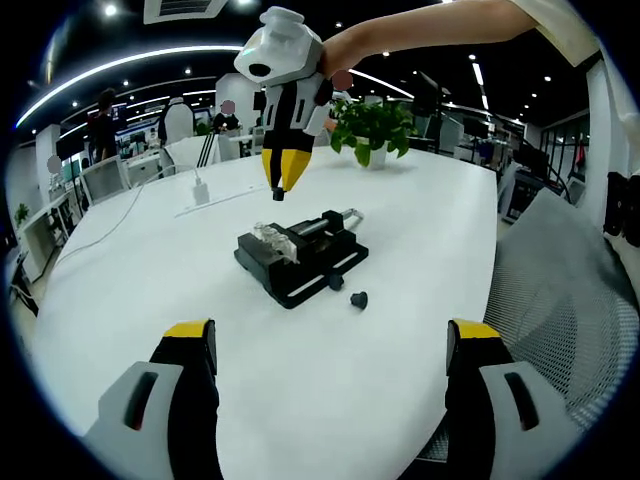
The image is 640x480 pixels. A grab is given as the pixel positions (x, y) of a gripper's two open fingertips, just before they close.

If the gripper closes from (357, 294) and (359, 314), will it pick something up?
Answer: Yes

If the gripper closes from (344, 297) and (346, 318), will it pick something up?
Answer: No

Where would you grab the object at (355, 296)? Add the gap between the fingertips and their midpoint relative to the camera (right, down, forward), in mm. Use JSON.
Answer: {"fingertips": [[332, 302], [383, 301]], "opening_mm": 56, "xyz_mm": [33, 75, 218]}

